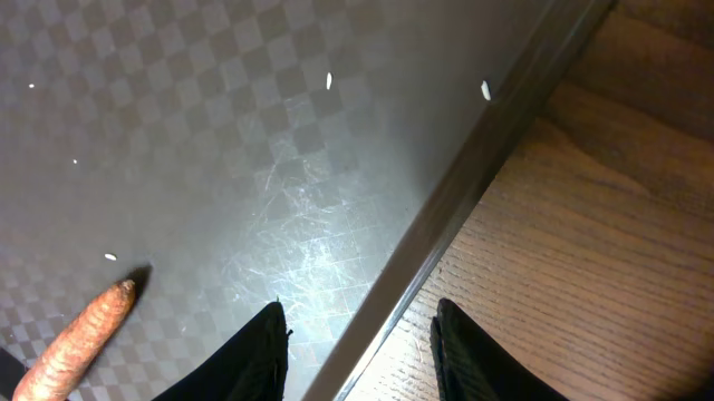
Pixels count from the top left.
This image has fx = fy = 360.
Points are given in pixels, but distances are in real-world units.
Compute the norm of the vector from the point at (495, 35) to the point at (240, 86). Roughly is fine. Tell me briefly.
About 11 centimetres.
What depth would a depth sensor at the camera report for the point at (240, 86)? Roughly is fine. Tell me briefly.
Depth: 16 centimetres.
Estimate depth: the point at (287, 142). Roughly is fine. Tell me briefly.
The depth is 16 centimetres.
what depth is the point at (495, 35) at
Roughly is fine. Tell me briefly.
I'd say 13 centimetres.
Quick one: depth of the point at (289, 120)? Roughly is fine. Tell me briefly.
16 centimetres.
